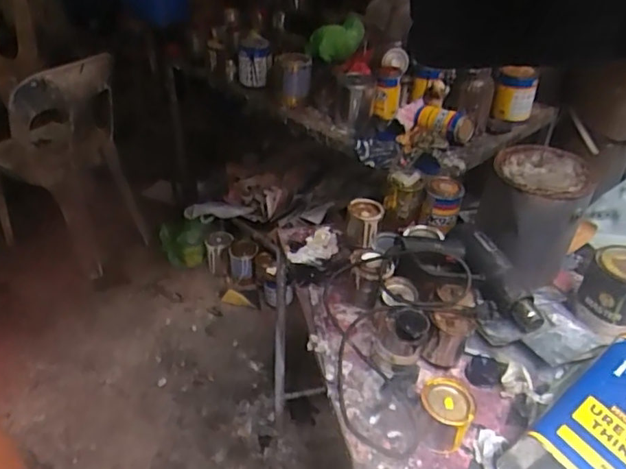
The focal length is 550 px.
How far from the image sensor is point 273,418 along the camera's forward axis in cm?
160.0

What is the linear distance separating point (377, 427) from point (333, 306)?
245 millimetres

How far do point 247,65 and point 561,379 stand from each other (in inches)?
53.29

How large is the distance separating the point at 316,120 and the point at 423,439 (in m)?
1.120

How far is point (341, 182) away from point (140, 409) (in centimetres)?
102.7

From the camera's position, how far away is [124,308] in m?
2.032

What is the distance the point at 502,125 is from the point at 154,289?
1.378m

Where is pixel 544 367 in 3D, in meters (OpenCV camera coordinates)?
(0.354, 0.203, 0.848)

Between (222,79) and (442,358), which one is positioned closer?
(442,358)

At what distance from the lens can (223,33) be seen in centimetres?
186.8

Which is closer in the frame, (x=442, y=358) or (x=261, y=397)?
(x=442, y=358)

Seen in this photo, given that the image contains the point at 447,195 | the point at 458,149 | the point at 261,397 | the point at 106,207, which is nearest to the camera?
the point at 447,195

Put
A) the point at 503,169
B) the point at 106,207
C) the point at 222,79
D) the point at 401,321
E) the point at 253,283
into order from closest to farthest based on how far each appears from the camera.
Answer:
the point at 401,321 < the point at 503,169 < the point at 222,79 < the point at 253,283 < the point at 106,207

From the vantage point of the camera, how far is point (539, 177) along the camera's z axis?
95.1cm

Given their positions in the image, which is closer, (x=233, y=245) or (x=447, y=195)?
(x=447, y=195)

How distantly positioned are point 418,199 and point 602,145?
781 mm

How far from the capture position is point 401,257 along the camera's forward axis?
3.032 feet

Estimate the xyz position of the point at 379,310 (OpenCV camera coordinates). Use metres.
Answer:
(0.108, 0.124, 0.891)

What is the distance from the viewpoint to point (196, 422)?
5.158 ft

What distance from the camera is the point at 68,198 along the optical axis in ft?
6.712

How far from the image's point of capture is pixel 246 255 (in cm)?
204.4

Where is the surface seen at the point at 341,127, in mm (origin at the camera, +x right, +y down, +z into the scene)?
(83, -315, 1606)

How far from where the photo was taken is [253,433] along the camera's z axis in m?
1.539
